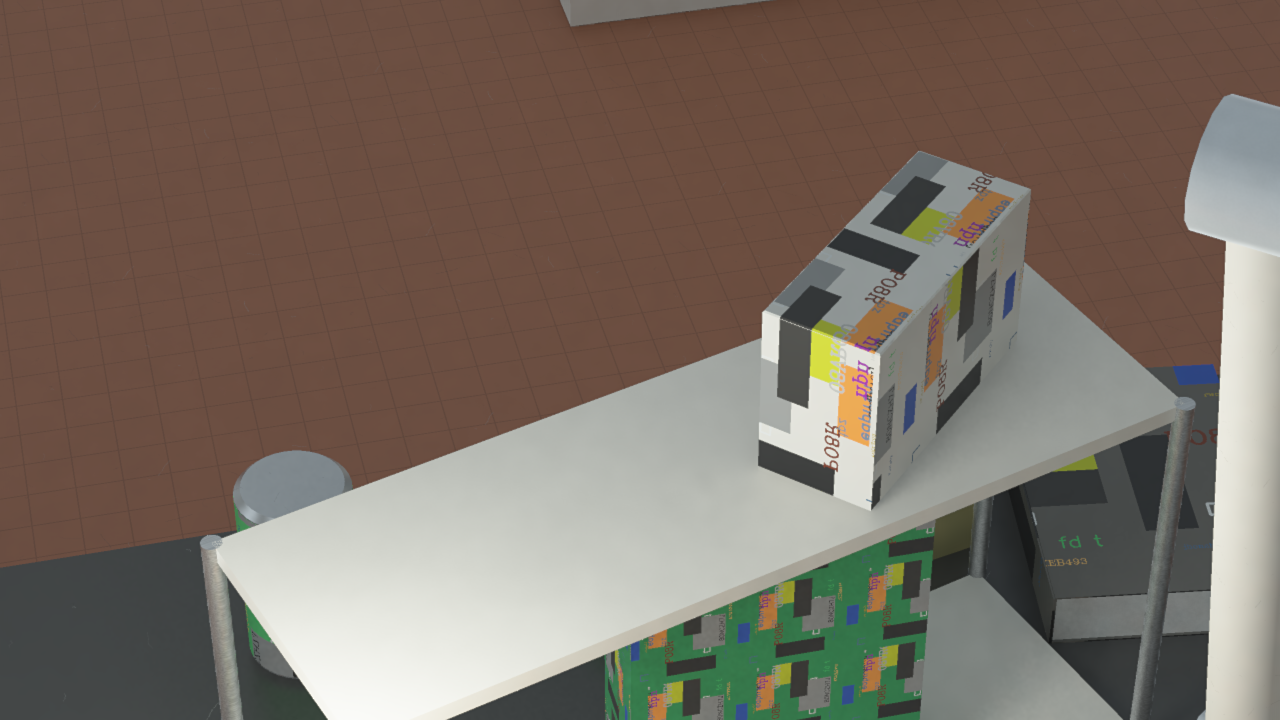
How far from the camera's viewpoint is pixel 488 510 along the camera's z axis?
1505 millimetres

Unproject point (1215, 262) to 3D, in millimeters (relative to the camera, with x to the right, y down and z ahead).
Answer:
(607, -103, 3260)

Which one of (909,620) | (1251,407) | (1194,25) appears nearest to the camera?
(1251,407)

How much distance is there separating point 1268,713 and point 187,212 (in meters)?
2.097

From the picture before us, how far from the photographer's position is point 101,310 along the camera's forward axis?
3.198 m

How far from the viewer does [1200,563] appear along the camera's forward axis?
1788mm

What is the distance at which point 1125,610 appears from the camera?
1.778 m

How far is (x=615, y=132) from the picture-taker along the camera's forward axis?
3.448 metres

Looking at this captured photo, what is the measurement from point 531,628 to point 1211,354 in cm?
181.7

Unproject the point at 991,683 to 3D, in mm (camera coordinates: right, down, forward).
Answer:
(199, 183, 1749)

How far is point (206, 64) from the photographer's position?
355.6 centimetres

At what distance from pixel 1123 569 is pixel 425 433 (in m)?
1.353

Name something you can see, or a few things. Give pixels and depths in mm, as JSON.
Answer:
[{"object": "box", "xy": [891, 328], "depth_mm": 1458}]

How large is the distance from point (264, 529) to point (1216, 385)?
68.6 centimetres

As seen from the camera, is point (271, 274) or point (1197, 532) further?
point (271, 274)

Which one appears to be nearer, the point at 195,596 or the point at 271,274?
the point at 195,596

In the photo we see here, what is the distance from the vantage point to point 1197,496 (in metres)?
1.833

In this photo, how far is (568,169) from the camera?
3393 mm
